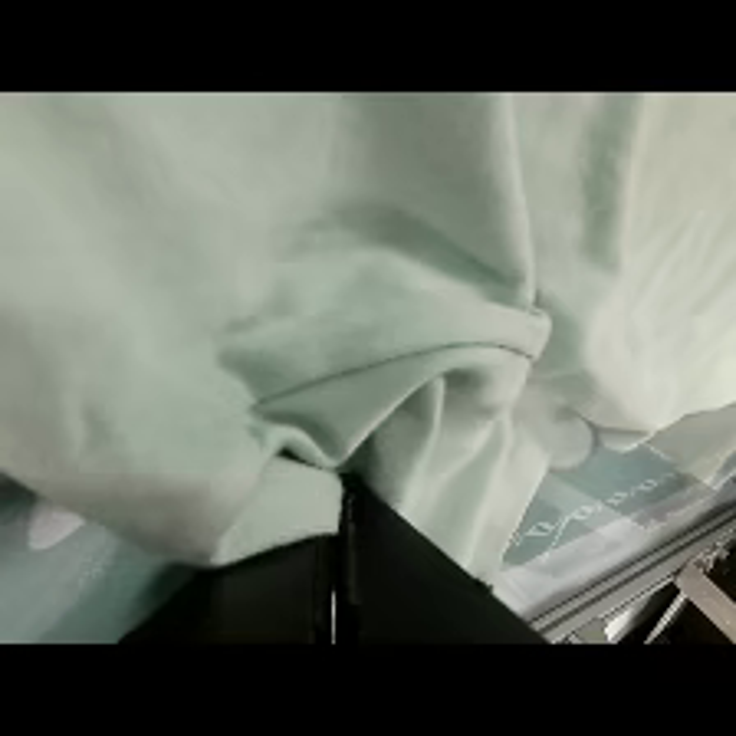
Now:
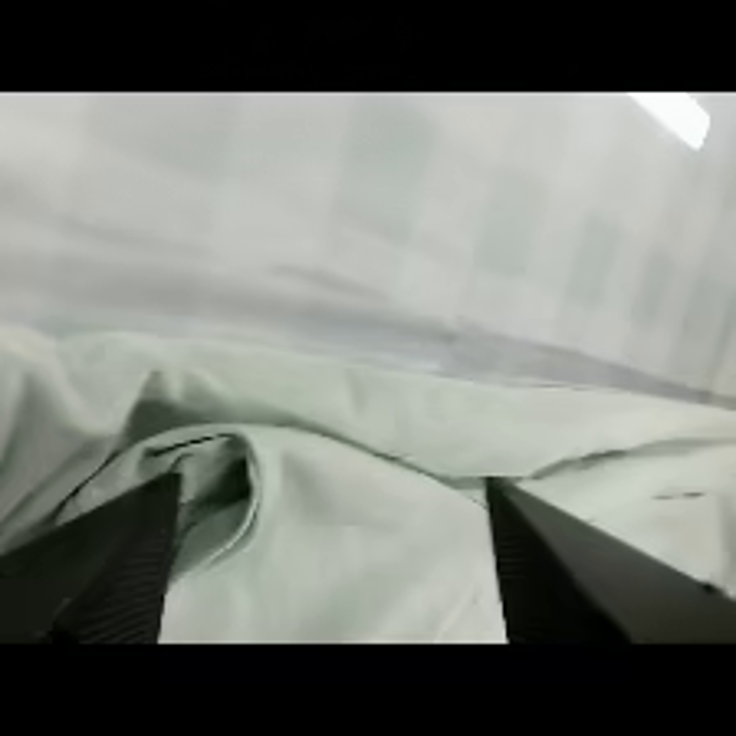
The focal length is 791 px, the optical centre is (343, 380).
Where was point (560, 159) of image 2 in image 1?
out of view
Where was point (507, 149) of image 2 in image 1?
out of view
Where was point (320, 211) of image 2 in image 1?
out of view
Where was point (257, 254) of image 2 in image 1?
out of view
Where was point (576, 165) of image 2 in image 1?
out of view
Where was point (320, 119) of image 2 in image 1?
out of view
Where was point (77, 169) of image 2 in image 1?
out of view
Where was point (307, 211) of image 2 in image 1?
out of view
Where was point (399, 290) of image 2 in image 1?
out of view
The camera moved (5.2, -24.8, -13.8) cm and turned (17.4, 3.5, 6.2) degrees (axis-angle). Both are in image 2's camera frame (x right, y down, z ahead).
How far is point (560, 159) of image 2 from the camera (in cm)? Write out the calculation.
In image 1: out of view, so can't triangulate
Depth by eye ≈ 30.2 cm
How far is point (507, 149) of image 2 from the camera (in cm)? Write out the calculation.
In image 1: out of view, so can't triangulate
Depth by eye ≈ 27.5 cm
